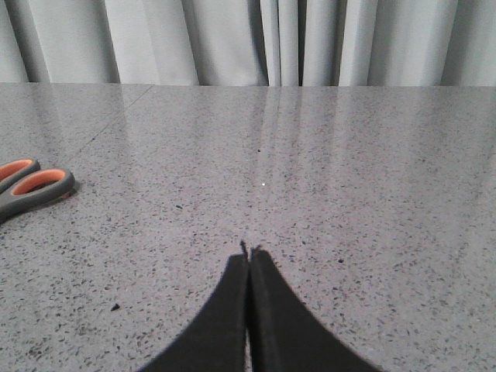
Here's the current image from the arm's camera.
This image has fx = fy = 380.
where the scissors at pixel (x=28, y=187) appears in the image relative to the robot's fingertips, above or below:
above
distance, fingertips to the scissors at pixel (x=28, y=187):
26.0 centimetres
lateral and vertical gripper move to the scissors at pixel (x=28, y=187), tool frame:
left: 17.5 centimetres, down: 4.4 centimetres
